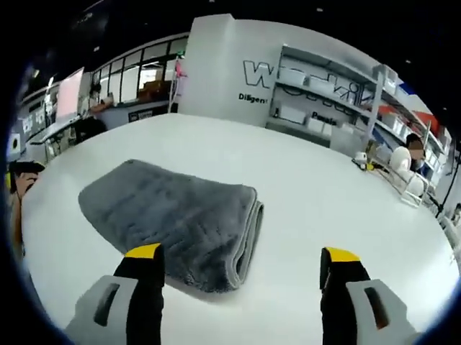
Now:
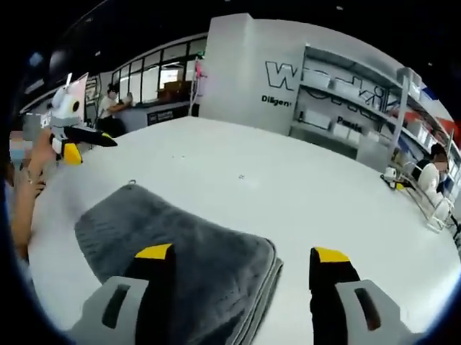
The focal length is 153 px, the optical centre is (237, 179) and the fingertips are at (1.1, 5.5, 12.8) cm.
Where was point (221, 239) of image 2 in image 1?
[213, 186]
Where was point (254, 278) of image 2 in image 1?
[243, 208]
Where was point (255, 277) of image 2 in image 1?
[243, 208]
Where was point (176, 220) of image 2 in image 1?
[175, 178]
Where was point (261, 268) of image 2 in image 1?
[247, 201]
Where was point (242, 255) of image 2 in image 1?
[230, 193]
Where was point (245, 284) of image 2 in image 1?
[236, 211]
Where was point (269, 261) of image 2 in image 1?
[252, 198]
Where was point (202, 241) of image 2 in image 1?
[198, 188]
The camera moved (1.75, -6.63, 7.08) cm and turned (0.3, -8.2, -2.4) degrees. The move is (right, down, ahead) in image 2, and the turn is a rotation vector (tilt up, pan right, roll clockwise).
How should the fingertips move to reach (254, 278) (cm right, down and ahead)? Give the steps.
Same point in image 1: (243, 208)
Lens distortion: too large to triangulate
Depth by eye ≈ 14.3 cm
Right of the camera ≈ 1.9 cm
Down from the camera ≈ 11.1 cm
Offset = (right, down, depth) − fingertips = (1.9, 11.1, 14.3) − (1.1, 5.5, 12.8) = (0.8, 5.6, 1.5) cm
Between the fingers? no
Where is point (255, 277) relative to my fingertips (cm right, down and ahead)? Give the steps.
Same point in image 1: (243, 208)
Lens distortion: too large to triangulate
Depth by eye ≈ 14.4 cm
Right of the camera ≈ 2.0 cm
Down from the camera ≈ 11.0 cm
Offset = (right, down, depth) − fingertips = (2.0, 11.0, 14.4) − (1.1, 5.5, 12.8) = (0.9, 5.5, 1.6) cm
Between the fingers? no
